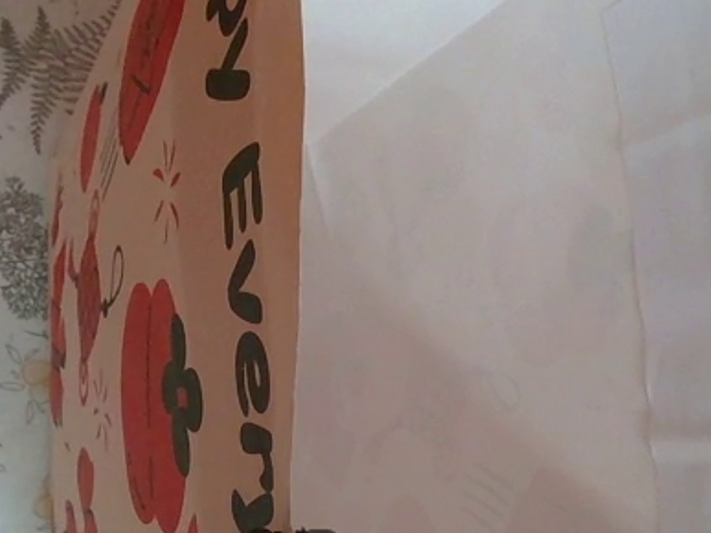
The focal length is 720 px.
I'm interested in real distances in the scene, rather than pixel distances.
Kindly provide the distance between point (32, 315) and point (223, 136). 24.3 centimetres
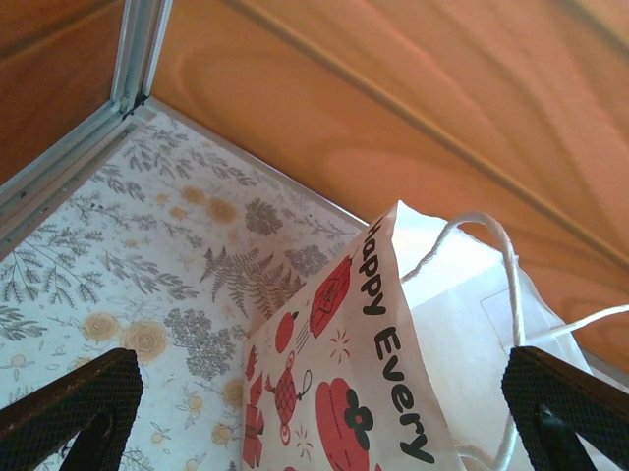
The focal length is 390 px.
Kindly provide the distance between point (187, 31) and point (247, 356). 42.6 centimetres
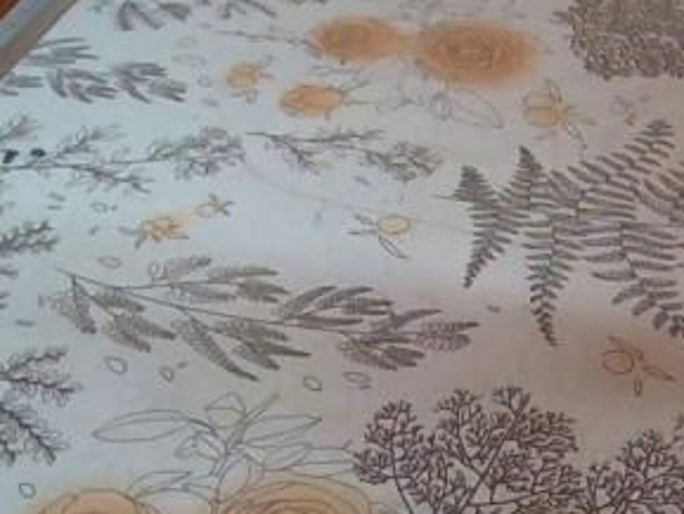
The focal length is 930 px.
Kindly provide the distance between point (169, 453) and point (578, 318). 10.2 centimetres
